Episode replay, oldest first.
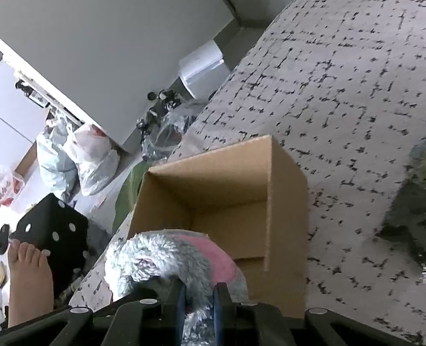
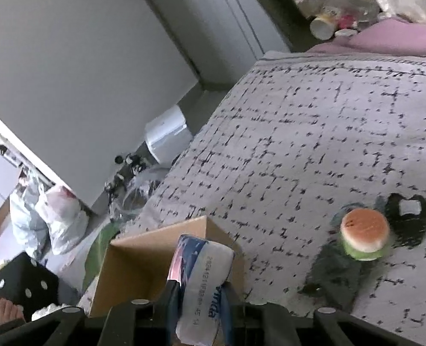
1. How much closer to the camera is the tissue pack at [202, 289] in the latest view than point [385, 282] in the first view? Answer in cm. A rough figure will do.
10 centimeters.
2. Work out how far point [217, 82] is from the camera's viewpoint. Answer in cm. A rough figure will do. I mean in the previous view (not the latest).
127 centimeters.
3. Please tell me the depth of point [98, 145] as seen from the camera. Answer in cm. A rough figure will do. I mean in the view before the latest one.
132 centimeters.
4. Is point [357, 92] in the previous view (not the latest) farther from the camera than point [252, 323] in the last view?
Yes.
